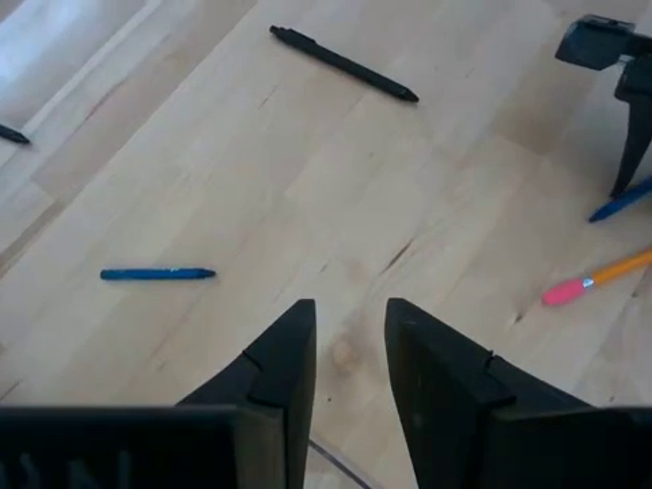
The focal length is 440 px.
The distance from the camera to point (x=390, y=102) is 356 mm.
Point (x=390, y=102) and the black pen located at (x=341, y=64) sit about 54 mm from each other.
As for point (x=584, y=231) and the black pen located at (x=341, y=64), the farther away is the black pen located at (x=341, y=64).
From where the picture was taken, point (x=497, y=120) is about 344 mm away.
